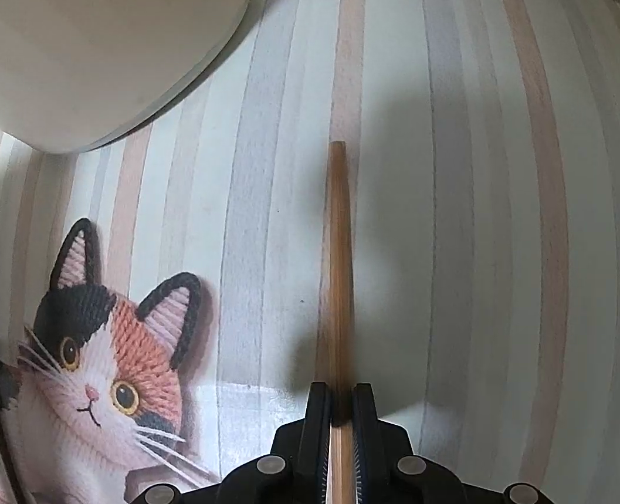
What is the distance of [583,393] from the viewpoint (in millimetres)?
119

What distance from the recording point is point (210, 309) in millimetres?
150

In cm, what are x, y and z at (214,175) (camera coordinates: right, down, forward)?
(-4.3, -3.5, 15.7)

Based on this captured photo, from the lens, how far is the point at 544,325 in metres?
0.127

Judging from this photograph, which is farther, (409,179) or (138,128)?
(138,128)

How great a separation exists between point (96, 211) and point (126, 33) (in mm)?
91

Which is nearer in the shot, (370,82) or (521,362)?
(521,362)

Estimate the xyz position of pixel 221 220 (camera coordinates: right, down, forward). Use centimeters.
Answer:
(-3.8, -1.4, 15.4)

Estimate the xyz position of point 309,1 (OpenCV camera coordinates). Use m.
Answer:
(-0.004, -0.138, 0.164)

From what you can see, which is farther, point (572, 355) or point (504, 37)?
point (504, 37)

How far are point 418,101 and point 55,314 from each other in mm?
214

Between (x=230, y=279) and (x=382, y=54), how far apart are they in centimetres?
12.5

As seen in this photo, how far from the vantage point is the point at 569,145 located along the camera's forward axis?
5.32 inches

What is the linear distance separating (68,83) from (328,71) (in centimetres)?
12.0

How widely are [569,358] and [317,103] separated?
0.521 ft

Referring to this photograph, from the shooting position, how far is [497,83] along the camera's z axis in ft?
0.472

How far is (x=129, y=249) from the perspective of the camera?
6.31 inches

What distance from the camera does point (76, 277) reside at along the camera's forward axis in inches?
6.48

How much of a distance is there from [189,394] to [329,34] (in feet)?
0.598

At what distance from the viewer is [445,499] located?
0.179 feet

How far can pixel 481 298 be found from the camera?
13.3 cm
